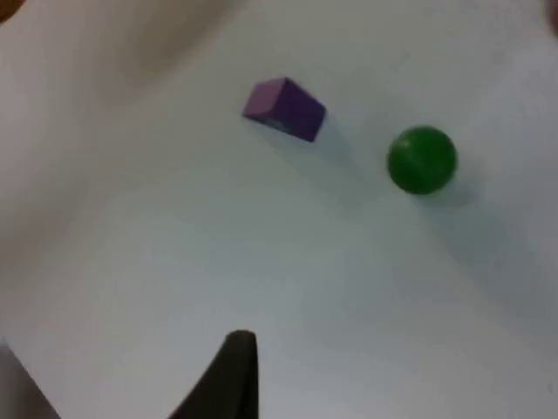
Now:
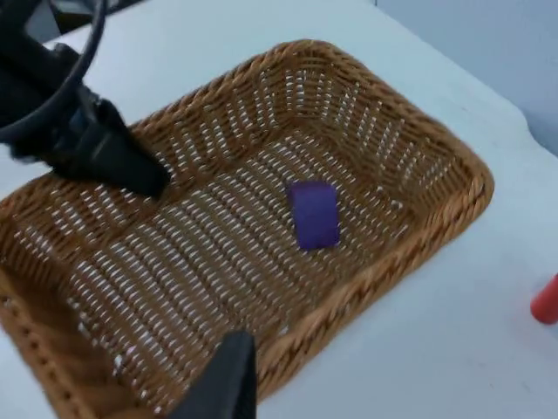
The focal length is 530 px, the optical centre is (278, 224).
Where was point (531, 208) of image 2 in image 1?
out of view
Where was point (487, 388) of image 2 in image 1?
[437, 21]
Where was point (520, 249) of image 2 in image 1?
out of view
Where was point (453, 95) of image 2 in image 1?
out of view
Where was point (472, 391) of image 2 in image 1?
[417, 26]
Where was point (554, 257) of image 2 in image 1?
out of view
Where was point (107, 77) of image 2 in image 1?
out of view
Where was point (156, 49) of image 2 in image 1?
out of view
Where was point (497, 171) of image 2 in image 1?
out of view
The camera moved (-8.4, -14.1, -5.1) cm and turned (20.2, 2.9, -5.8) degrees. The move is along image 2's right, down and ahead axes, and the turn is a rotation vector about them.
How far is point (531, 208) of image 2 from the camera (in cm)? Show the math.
Same point in image 1: out of view, so can't triangulate
Depth by eye ≈ 60.3 cm
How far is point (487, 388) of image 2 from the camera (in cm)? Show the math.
Same point in image 1: (437, 21)
Lens distortion: small
Corrected for the turn = (437, 21) rotated by (-20.2, -2.9, 5.8) degrees = (408, 232)
Disparity in y = 232 - 388 = -156 px
Pixels from centre = 232 - 224 = 8 px
Depth = (focal length * move down - pixels from centre * move ahead) / disparity = (530 * (-14.1) - 8 * (-5.1)) / (-156) = (-7473 - (-40.8)) / (-156) = -7432.2 / (-156) = 47.6 cm
